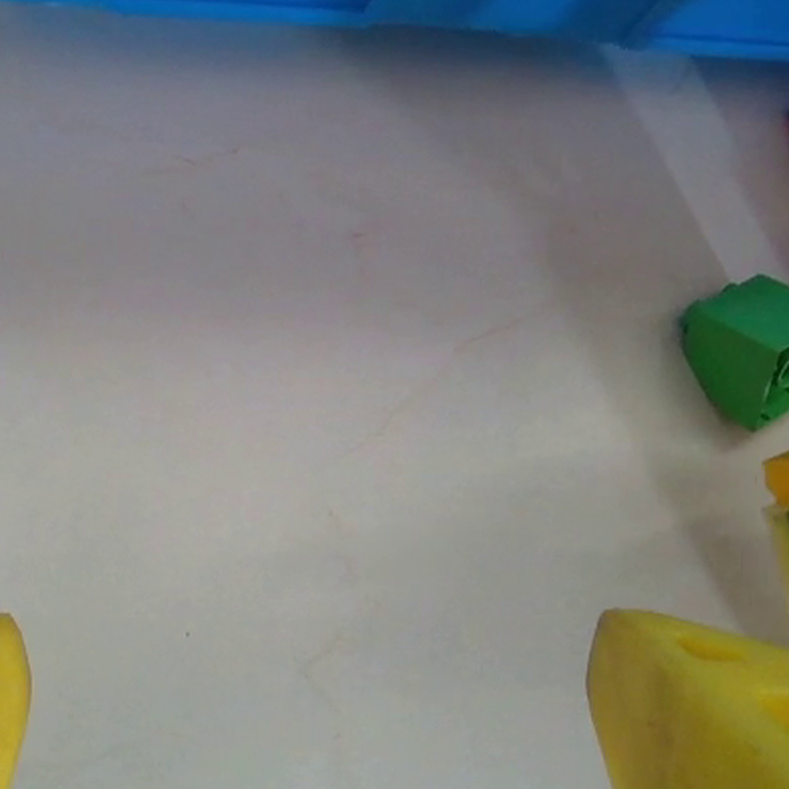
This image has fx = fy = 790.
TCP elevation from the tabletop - 4.2 inches
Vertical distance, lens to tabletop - 7.9 inches
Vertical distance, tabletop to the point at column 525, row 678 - 0.0 inches
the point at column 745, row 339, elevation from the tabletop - 0.9 inches
